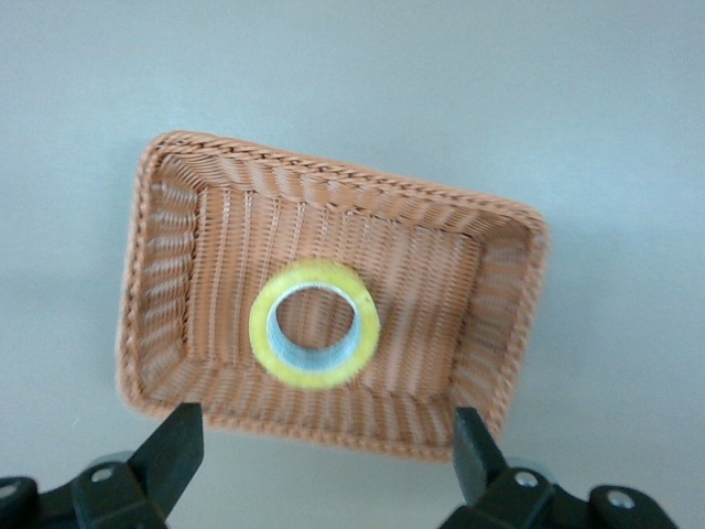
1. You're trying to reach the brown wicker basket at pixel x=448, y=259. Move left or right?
right
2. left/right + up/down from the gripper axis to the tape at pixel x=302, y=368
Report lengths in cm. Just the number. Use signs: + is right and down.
-3.8, 4.5
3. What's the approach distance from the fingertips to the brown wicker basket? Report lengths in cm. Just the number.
26.2
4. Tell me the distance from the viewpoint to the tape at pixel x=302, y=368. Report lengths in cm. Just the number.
38.1
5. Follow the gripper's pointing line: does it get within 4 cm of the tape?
No
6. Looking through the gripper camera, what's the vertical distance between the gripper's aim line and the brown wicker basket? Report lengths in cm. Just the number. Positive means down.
-4.9
